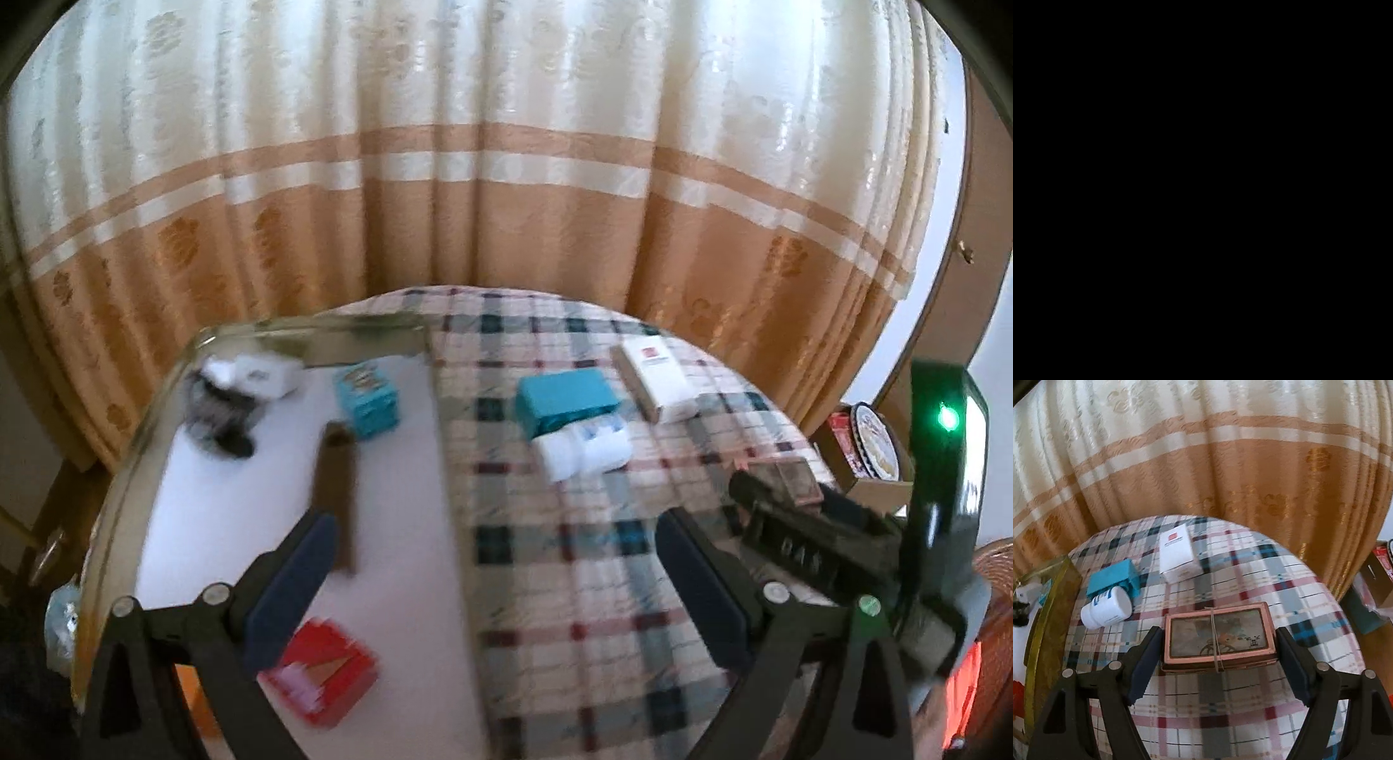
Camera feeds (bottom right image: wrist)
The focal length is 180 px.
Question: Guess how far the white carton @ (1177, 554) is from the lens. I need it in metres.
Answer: 0.202 metres.

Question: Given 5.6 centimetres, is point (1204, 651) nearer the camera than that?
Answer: No.

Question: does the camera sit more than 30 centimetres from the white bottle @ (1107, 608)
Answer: No.

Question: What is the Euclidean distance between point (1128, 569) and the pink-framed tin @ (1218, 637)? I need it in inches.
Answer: 5.6 inches.

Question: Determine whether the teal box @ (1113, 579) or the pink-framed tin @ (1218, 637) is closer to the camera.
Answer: The pink-framed tin.

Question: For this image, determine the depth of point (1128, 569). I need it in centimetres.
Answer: 19.8 centimetres.

